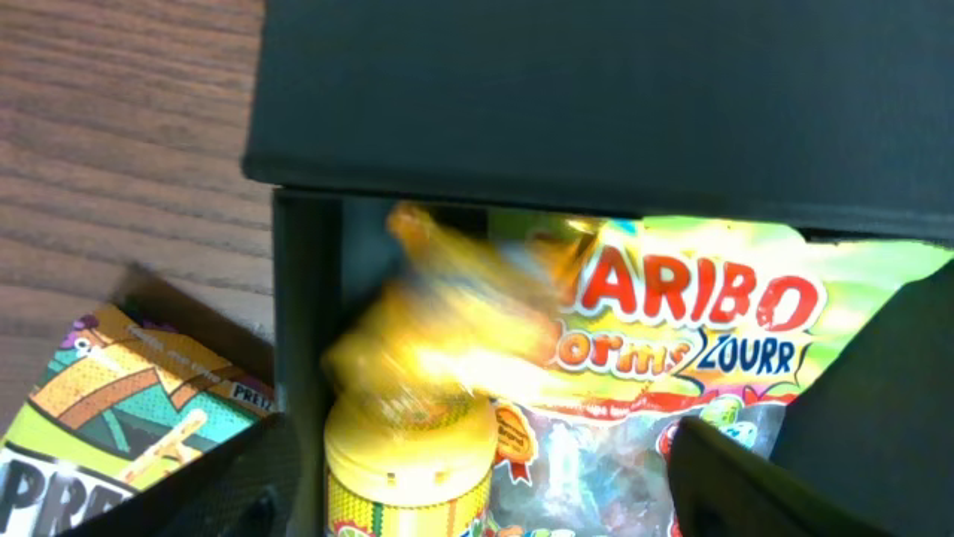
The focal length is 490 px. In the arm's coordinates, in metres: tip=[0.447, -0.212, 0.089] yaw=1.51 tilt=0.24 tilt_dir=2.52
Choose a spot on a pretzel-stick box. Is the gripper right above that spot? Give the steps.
Pretzel-stick box: pixel (140, 400)
Where the gripper would land: (455, 339)
Offset right in the image ~ -0.103 m
Offset up in the image ~ -0.026 m
Image right, in the arm's axes = (cos(yaw), sin(yaw)) = (cos(1.51), sin(1.51)) = (0.061, 0.998)
Image up, in the arm's axes = (-sin(yaw), cos(yaw)) = (-0.998, 0.061)
Move = offset right * image right + offset up * image up = -0.103 * (0.061, 0.998) + (-0.026) * (-0.998, 0.061) = (0.020, -0.104) m
Target = tip + move = (0.447, -0.212) + (0.020, -0.104) = (0.467, -0.316) m
Length of the move = sqrt(0.020**2 + (-0.104)**2) = 0.106 m
Lined up (within 0.02 m)? 0.106 >= 0.02, so no
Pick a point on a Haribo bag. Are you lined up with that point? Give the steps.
Haribo bag: pixel (717, 306)
Where the gripper would land: (455, 339)
Offset right in the image ~ 0.093 m
Offset up in the image ~ 0.003 m
Image right, in the arm's axes = (cos(yaw), sin(yaw)) = (cos(1.51), sin(1.51)) = (0.061, 0.998)
Image up, in the arm's axes = (-sin(yaw), cos(yaw)) = (-0.998, 0.061)
Move = offset right * image right + offset up * image up = 0.093 * (0.061, 0.998) + 0.003 * (-0.998, 0.061) = (0.003, 0.093) m
Target = tip + move = (0.447, -0.212) + (0.003, 0.093) = (0.450, -0.119) m
Length of the move = sqrt(0.003**2 + 0.093**2) = 0.093 m
Lined up (within 0.02 m)? 0.093 >= 0.02, so no
